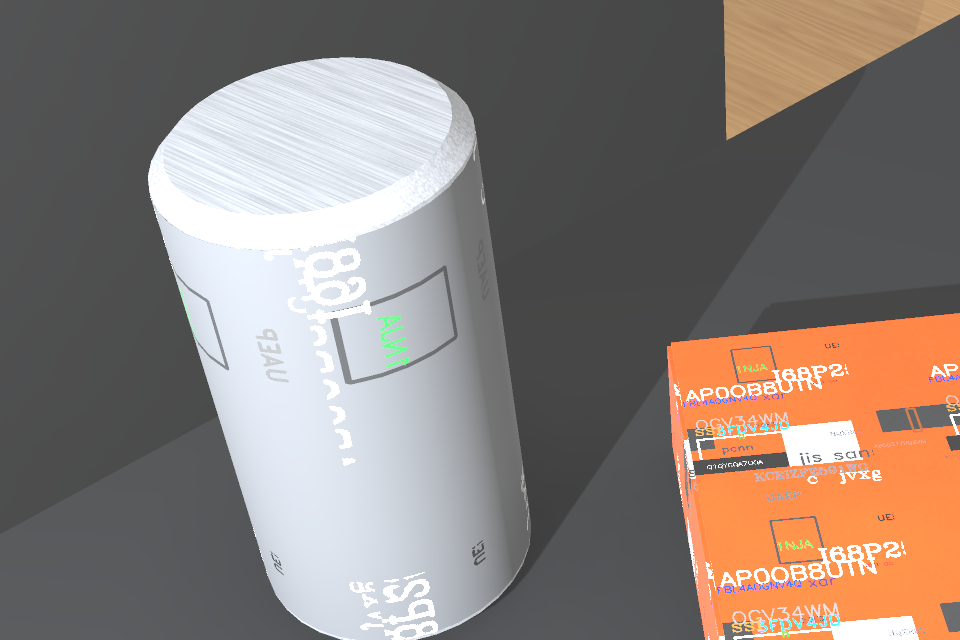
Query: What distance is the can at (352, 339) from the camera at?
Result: 28.8 centimetres
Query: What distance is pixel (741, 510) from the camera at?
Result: 32.2 centimetres
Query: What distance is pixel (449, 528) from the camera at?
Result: 32.8 centimetres
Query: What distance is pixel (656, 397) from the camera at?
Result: 40.5 centimetres
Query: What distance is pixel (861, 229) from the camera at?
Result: 45.2 centimetres
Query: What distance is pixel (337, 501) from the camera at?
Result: 31.6 centimetres
